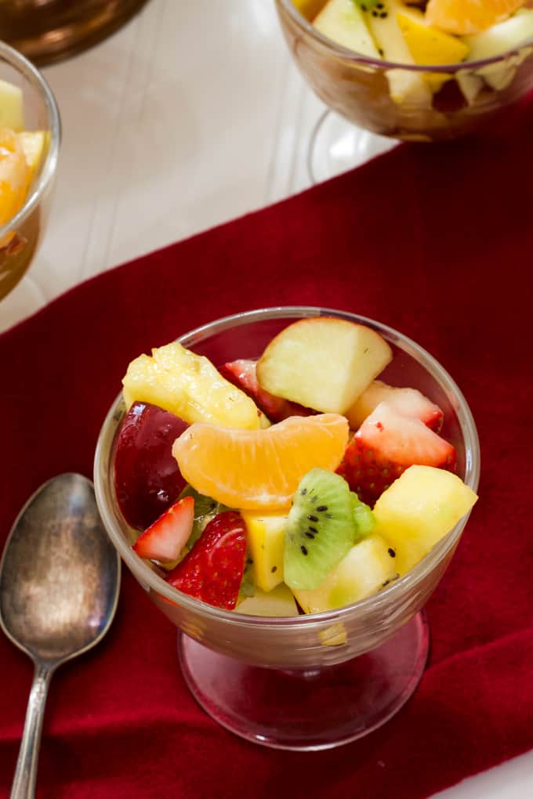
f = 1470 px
From the look of it, the apple slice with red skin at (148, 464) is 0.352m from the camera.
Taking depth into account, the pineapple chunk at (188, 389) and the glass bowl foot at (308, 692) are 0.094m apart.
Going straight from the apple slice with red skin at (148, 464) to the mandarin orange segment at (259, 460) covers 0.030m.
From the look of it, the pineapple chunk at (188, 389) is 0.360m from the camera.
Looking through the camera, the mandarin orange segment at (259, 460) is about 0.339m away.
The segment joining the spot at pixel (451, 157) and the spot at pixel (354, 459) has a length of 0.162m.
The distance between the camera and the glass bowl foot at (308, 692) comes out to 0.396m.
